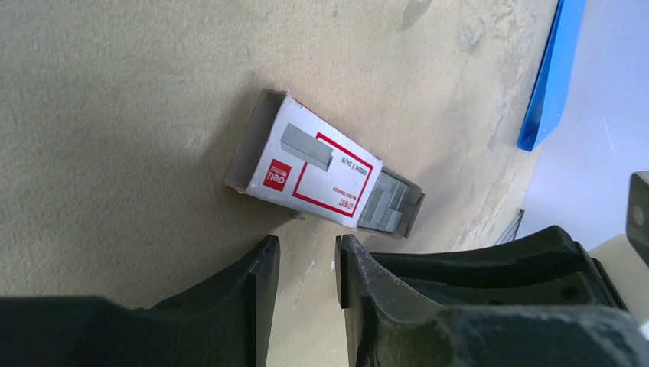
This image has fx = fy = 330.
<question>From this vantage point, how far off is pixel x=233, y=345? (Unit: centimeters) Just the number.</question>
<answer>7.1</answer>
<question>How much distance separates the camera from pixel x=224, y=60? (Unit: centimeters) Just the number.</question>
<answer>10.7</answer>
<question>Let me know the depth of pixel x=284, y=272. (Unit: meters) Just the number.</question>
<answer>0.168</answer>
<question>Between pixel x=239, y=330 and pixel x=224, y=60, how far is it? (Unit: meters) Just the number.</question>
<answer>0.082</answer>
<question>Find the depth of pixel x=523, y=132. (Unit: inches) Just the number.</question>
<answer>18.3</answer>
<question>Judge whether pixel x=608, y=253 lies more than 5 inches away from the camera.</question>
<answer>yep</answer>
